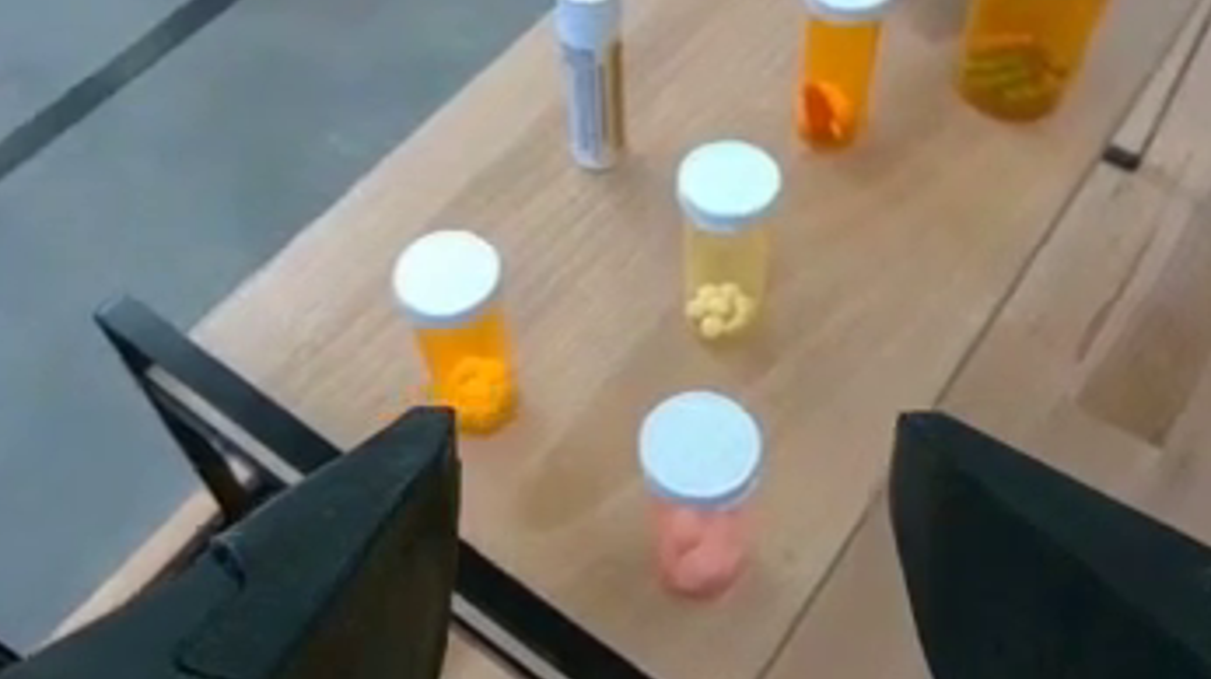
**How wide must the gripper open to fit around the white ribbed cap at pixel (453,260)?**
about 0.026 m

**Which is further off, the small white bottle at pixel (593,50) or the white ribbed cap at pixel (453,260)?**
the small white bottle

